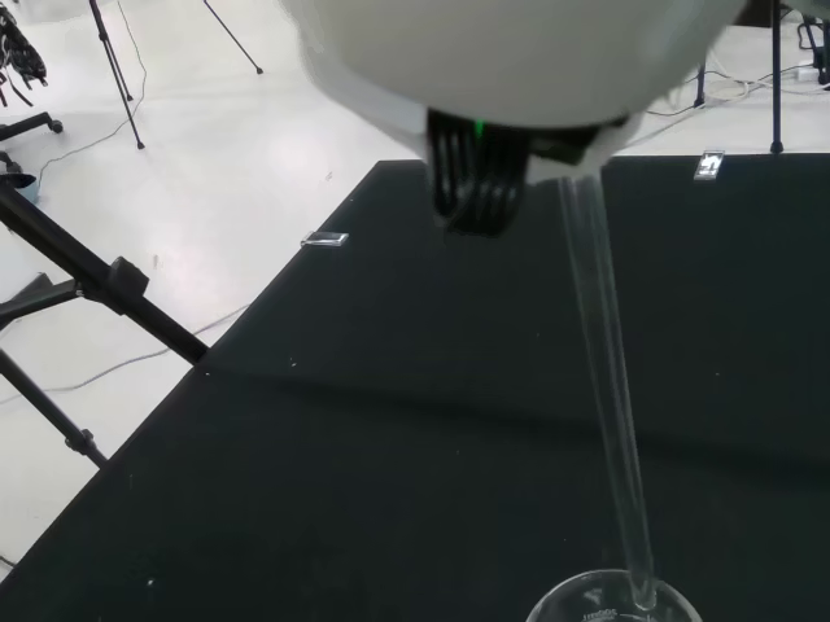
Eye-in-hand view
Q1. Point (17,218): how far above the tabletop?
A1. 14.8 cm

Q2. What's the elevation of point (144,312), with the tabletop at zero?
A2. 4.4 cm

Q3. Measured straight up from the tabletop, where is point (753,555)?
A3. 0.0 cm

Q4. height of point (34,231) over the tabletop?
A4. 13.5 cm

